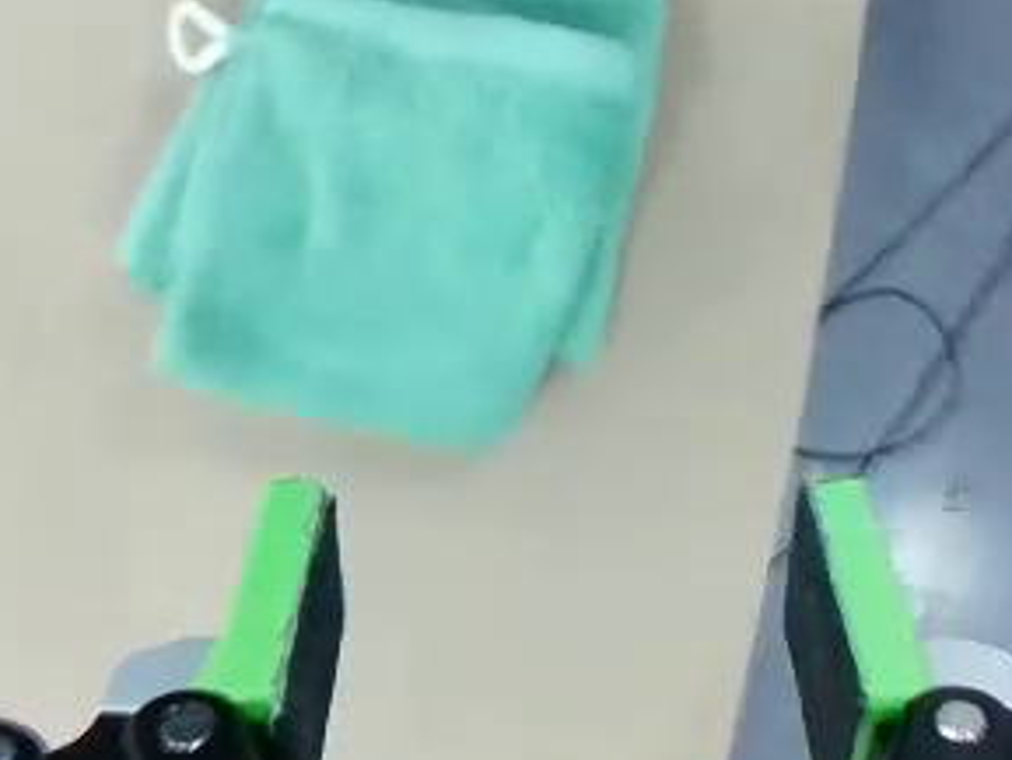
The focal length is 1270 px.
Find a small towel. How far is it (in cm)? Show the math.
Position in the image: (386, 208)
Endpoints: (185, 122), (627, 214)
Apparent size = √((627 − 185)² + (214 − 122)²) = 451 px
Physical size ≈ 18.9 cm
Distance = focal length × physical size ÷ apparent size = 1270 × 18.9 ÷ 451 = 53.2 cm
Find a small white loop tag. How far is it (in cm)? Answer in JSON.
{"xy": [197, 36], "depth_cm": 55.6}
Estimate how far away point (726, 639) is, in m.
0.547
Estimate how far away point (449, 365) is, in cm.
50.0
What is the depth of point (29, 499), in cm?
56.2
